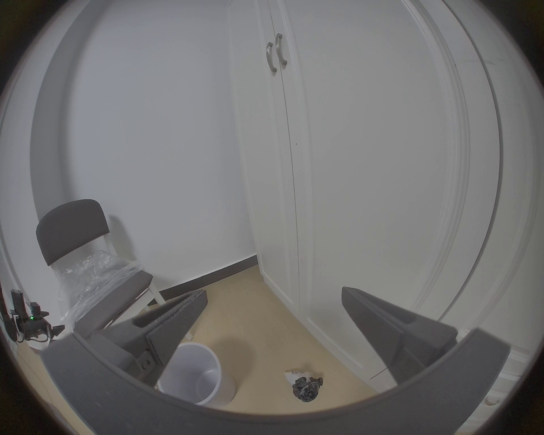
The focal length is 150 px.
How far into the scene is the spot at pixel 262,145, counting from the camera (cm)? 47 centimetres
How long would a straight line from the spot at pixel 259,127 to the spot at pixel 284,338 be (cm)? 90 centimetres
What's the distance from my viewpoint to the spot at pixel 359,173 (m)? 0.22 metres
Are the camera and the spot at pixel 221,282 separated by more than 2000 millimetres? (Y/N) N
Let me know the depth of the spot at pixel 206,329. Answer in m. 0.63 metres
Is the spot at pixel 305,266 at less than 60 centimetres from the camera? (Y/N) Y
